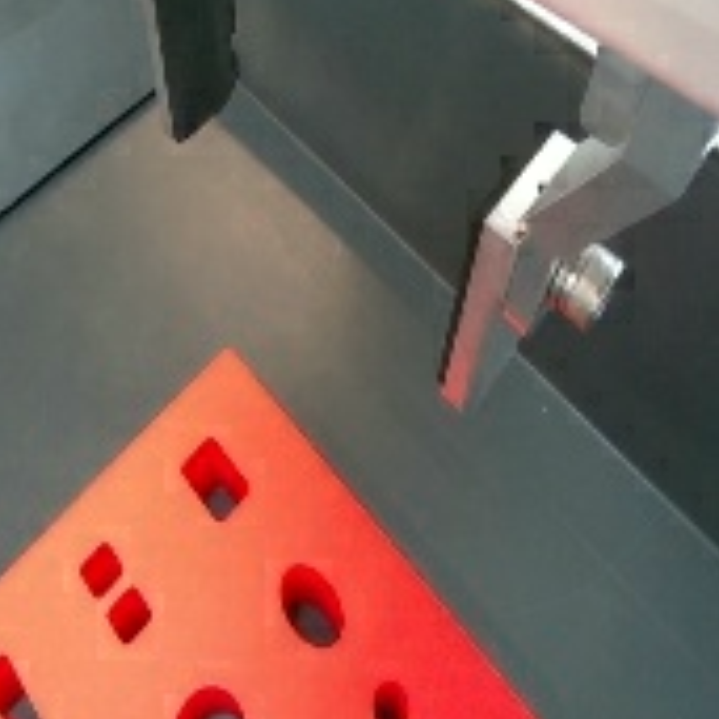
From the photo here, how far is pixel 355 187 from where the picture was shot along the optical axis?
0.513 meters

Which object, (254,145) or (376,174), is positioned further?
(254,145)

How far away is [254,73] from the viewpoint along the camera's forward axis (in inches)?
21.34

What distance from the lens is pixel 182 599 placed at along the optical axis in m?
0.327

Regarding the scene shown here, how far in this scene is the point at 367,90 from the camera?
0.471m

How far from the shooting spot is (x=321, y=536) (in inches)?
13.75

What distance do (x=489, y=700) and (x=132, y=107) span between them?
0.432m

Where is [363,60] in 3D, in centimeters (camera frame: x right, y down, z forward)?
(0.2, -15.8, 46.4)

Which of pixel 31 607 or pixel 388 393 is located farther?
pixel 388 393

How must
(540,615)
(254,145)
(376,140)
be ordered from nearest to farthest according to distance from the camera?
(540,615), (376,140), (254,145)

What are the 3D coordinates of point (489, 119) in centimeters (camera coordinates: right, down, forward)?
(8.0, -11.2, 42.0)

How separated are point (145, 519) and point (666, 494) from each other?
31.8cm

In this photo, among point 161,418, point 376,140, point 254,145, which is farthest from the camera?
point 254,145

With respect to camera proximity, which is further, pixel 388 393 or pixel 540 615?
pixel 388 393

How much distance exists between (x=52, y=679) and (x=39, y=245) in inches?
10.40

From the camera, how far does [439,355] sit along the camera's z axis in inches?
18.16

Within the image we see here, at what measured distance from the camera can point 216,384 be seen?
380 millimetres

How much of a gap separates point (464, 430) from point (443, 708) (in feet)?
0.498

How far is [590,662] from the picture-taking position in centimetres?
38.6

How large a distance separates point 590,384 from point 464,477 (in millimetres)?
94

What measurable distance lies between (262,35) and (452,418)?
0.274 m

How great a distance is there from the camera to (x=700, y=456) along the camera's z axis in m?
0.408

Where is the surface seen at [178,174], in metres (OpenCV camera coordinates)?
(-0.144, -0.111, 0.511)
